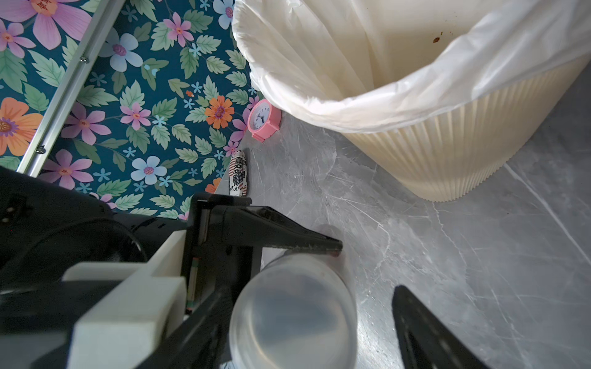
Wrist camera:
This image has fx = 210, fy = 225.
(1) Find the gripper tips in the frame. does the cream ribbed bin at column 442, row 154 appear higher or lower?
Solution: higher
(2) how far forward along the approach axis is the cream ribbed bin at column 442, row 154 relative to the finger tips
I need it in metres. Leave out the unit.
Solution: 0.077
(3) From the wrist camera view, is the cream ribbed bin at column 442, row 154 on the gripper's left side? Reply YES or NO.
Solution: NO
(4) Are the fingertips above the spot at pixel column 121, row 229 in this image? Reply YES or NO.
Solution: NO
